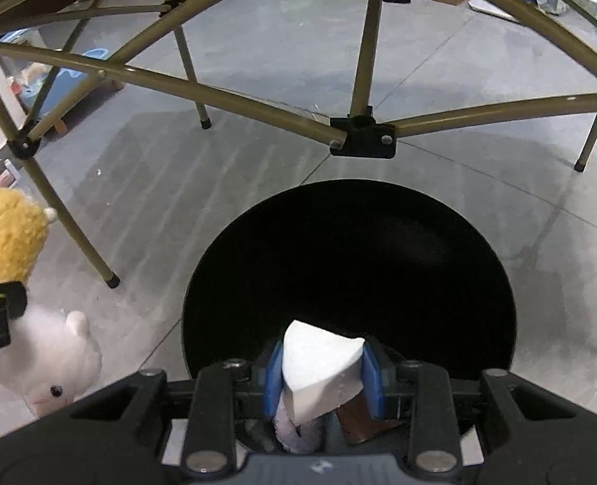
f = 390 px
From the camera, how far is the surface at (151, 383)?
85mm

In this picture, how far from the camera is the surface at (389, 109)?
831mm

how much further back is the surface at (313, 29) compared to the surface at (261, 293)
820mm

